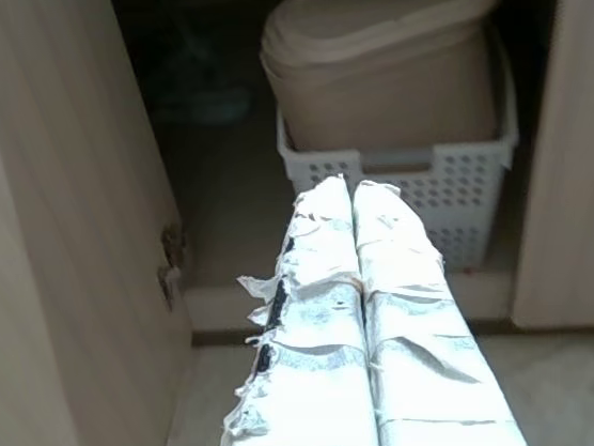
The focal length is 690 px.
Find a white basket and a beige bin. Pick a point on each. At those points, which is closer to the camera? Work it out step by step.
White basket: at (446, 177), depth ~ 75.5 cm
Beige bin: at (374, 37), depth ~ 67.4 cm
Comparison: 67.4 < 75.5
Answer: beige bin
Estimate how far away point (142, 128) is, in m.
0.742
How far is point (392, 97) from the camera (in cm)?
72.2
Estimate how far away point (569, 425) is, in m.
0.791
